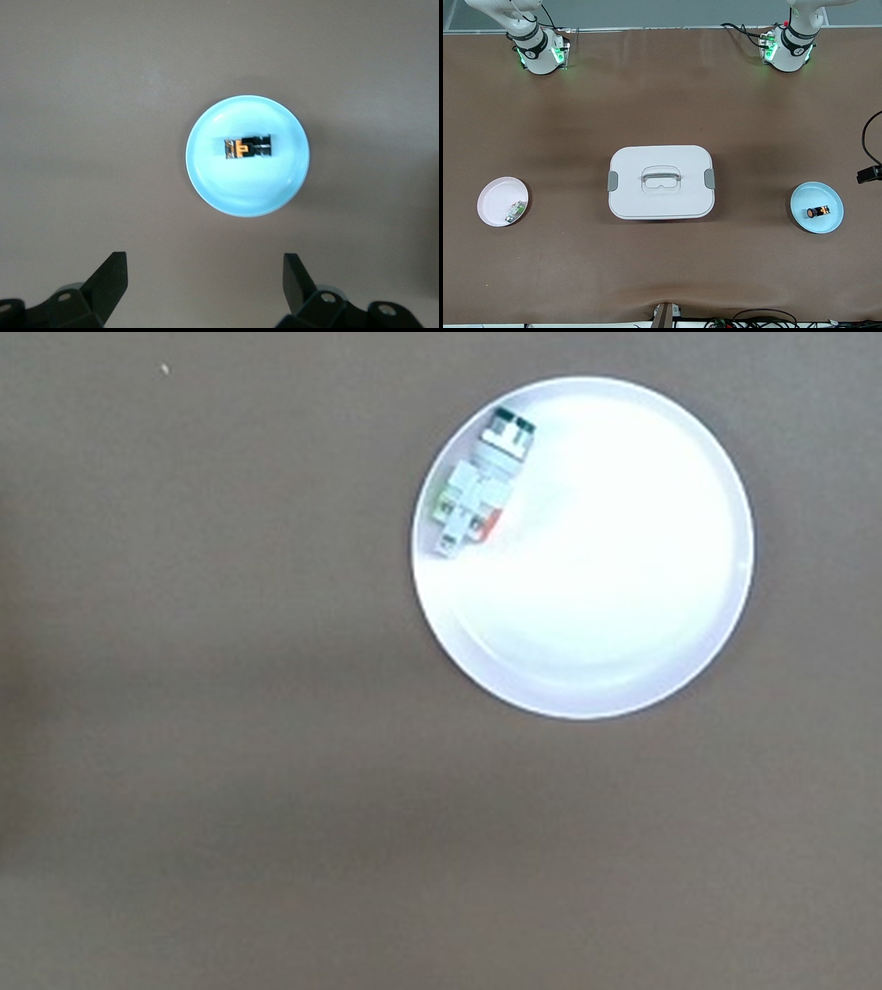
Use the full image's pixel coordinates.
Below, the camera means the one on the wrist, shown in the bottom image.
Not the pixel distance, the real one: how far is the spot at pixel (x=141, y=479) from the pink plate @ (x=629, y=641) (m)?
0.290 m.
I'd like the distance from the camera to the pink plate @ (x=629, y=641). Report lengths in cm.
61.0 cm.
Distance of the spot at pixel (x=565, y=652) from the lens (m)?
0.616 m.
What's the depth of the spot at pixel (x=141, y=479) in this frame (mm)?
641 mm.
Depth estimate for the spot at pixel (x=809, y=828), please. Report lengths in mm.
614 mm.
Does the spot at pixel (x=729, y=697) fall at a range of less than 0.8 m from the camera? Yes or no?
Yes.
